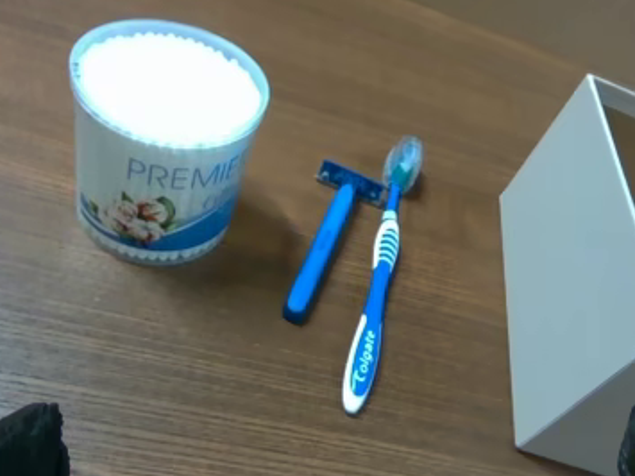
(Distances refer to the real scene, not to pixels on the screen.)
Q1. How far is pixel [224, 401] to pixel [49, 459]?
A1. 0.153 m

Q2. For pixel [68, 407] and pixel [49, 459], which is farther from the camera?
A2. pixel [68, 407]

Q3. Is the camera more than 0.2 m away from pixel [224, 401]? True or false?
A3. true

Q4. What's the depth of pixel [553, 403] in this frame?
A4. 0.247 m

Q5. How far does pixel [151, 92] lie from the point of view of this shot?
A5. 0.236 m

